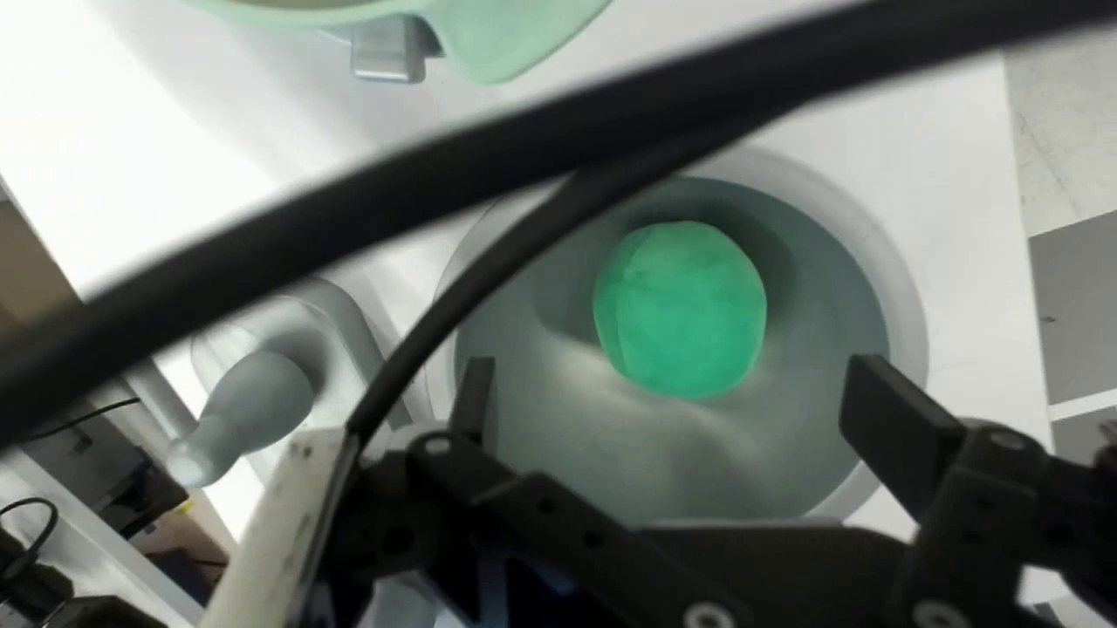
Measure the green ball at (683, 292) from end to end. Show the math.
True size ≈ 5.9 cm
Edges: (661, 392), (699, 223)
Size in pixels = sqrt((699 - 661)^2 + (392 - 223)^2) = 173 px
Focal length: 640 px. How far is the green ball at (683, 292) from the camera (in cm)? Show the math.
Distance from the camera = focal length * true size / size in pixels = 640 * 5.9 / 173 = 21.8 cm
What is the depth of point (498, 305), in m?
0.214
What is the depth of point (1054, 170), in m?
1.000
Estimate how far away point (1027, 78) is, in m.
0.959
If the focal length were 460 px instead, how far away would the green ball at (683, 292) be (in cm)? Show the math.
Distance from the camera = focal length * true size / size in pixels = 460 * 5.9 / 173 = 15.7 cm
